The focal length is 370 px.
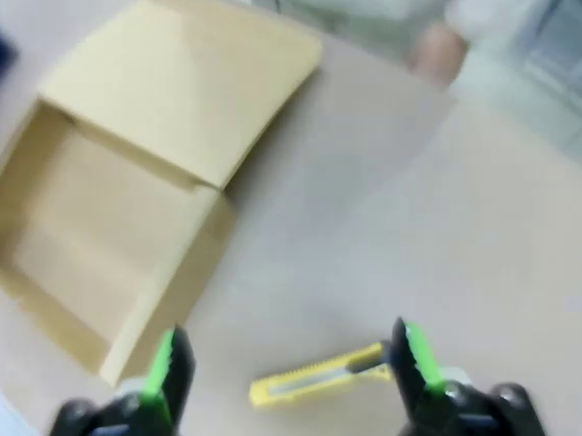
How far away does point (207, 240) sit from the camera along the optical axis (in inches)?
11.97

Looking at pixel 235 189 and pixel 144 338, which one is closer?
pixel 144 338

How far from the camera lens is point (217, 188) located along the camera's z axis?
0.283m

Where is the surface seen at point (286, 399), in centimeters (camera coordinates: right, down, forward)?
(-0.3, 16.8, 31.9)

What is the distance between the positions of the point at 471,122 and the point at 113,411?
1.379 ft

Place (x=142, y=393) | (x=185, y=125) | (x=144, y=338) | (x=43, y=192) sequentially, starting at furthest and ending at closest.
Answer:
(x=43, y=192) → (x=185, y=125) → (x=144, y=338) → (x=142, y=393)

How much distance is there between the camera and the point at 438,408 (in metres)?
0.094

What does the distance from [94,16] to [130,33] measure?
0.596ft

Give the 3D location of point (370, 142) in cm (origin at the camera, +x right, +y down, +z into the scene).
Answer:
(8.3, -7.9, 38.0)

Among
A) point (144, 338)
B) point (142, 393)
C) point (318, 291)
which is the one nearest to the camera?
point (142, 393)

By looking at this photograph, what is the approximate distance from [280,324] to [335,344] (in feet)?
0.176

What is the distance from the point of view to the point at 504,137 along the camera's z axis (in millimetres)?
373

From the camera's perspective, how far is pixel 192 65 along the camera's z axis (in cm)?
33.9

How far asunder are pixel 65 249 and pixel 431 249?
39.3 cm

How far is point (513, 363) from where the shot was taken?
307 mm

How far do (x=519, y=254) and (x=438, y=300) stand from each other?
0.105m

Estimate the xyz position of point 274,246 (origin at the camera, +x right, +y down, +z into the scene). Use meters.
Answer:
(-0.016, 0.027, 0.357)

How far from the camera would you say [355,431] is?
30.6 cm

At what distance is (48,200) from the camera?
38.3 cm

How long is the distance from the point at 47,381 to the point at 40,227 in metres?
0.182

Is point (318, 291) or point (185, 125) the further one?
point (318, 291)

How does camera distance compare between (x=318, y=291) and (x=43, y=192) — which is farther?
(x=43, y=192)

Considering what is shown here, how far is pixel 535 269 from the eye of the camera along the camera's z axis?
0.331 m
